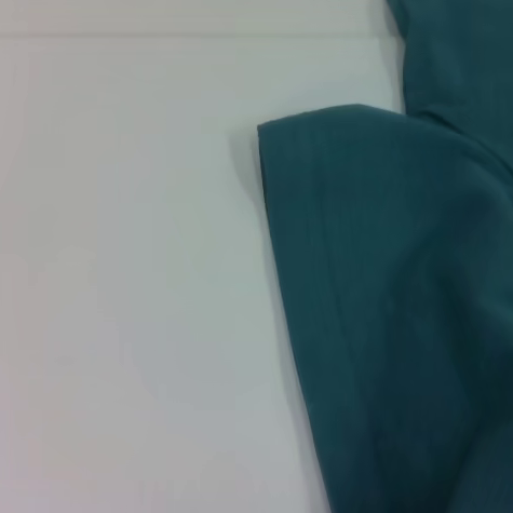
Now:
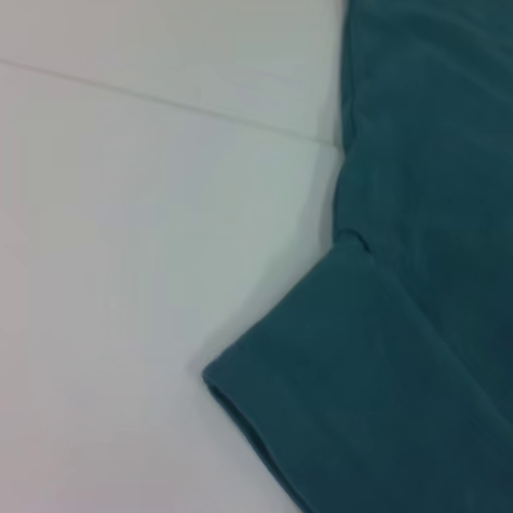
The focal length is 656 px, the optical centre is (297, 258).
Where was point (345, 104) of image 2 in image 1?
out of view
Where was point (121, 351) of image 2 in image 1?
[263, 248]
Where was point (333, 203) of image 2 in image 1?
[403, 86]
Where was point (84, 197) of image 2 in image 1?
[193, 132]
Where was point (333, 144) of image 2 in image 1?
[389, 34]
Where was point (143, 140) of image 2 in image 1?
[224, 72]
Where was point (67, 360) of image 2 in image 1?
[224, 263]
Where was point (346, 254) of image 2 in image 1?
[427, 127]
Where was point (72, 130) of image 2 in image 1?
[164, 78]
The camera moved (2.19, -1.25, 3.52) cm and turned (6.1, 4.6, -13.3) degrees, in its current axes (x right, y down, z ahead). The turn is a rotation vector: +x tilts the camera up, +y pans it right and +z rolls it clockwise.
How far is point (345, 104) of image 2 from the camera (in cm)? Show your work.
In image 1: out of view, so can't triangulate
Depth by eye ≈ 31.0 cm
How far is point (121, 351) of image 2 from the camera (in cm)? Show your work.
In image 1: (263, 248)
Lens distortion: small
Without the rotation = (263, 248) rotated by (-6.1, -4.6, 13.3) degrees = (205, 304)
Disparity in x = 205 − 121 = 84 px
Pixels from centre = 205 − 297 = -92 px
Depth = (focal length × move right − pixels from centre × move ahead) / disparity = (656 × 2.19 − (-92) × 3.52) / 84 = (1436.64 − (-323.84)) / 84 = 1760.48 / 84 = 21.0 cm
